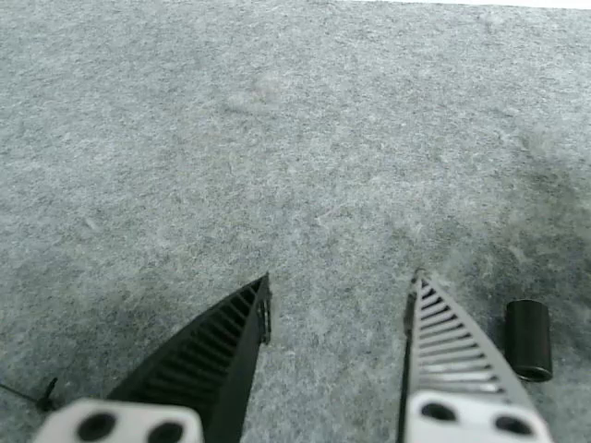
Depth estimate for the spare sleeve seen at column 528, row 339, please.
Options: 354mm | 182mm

182mm

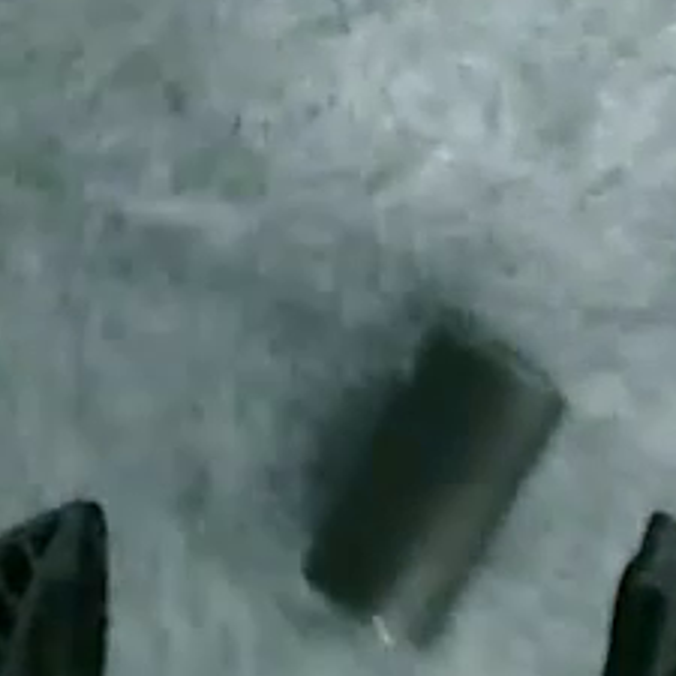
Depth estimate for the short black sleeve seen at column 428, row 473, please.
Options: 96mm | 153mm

153mm

